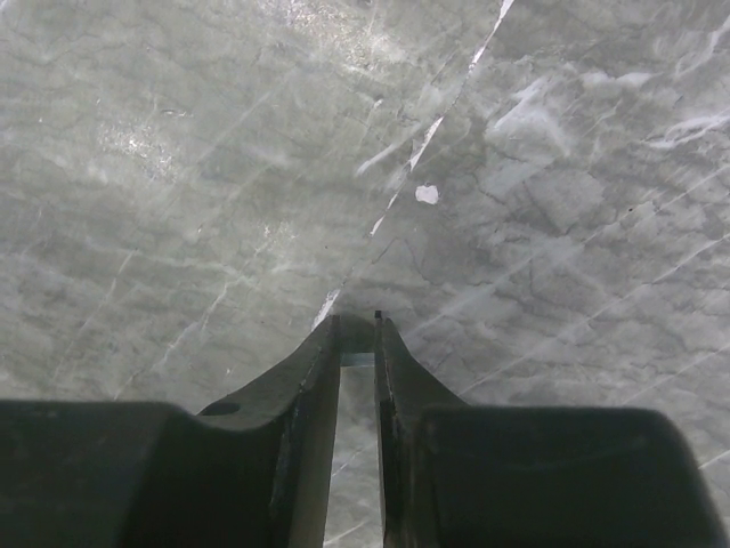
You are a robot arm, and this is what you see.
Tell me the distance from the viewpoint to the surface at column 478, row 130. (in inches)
5 in
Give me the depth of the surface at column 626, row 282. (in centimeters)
14 cm
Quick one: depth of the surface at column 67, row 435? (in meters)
0.03 m
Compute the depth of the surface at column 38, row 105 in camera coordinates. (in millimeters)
137 mm
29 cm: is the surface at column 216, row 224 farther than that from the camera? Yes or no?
No
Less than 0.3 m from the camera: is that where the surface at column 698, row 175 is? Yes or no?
Yes
